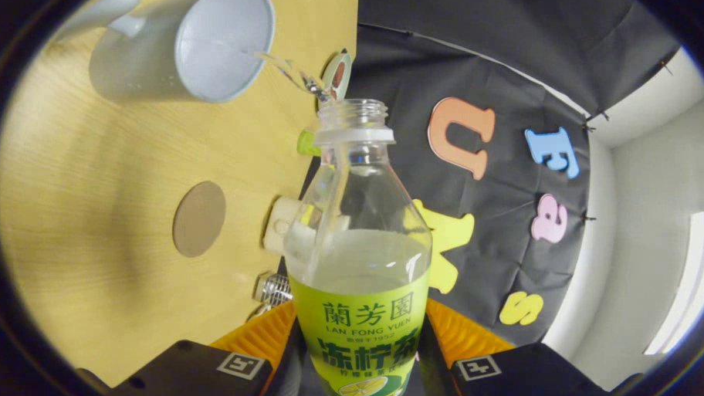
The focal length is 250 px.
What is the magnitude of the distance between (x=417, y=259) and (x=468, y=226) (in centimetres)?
85.9

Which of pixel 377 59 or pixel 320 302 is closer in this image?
pixel 320 302

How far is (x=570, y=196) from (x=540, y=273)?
45.5 cm

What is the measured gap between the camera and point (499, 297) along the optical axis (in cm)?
83.5

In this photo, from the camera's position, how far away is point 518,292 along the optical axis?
32.73 inches

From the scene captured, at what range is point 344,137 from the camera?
94mm

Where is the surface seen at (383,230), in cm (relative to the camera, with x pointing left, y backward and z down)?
(-1.1, -8.9, 1.3)

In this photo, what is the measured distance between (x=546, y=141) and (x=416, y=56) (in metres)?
0.732

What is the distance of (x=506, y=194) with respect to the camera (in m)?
0.851

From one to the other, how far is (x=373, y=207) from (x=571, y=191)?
1.307 m

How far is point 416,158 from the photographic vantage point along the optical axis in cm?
83.6

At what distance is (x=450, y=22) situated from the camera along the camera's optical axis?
0.663 metres

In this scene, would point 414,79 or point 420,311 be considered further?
point 414,79

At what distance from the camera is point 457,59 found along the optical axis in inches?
31.82

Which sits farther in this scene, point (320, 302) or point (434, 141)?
point (434, 141)

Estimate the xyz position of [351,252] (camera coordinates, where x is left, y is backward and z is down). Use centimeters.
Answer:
(0.0, -8.6, 2.2)

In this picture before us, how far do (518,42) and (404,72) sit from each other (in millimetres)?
539

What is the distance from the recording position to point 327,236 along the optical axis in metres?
0.089

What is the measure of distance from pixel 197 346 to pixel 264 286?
1.672 ft

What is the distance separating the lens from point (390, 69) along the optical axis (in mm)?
817

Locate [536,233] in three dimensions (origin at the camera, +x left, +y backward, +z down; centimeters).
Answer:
(-79.1, -84.1, 17.6)
